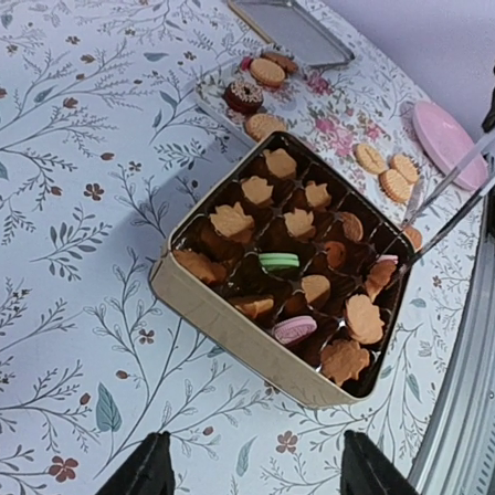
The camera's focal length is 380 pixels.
Prompt: Suppose the picture is rotated 270 degrees counterclockwise. Is the floral cloth at pixel <52, 179> then in the bottom or top half?
Response: top

Prompt: Which way should the gripper move sideways to back away from the round golden cookie at pixel <396, 187>, left or right, from the camera's view?
Response: left

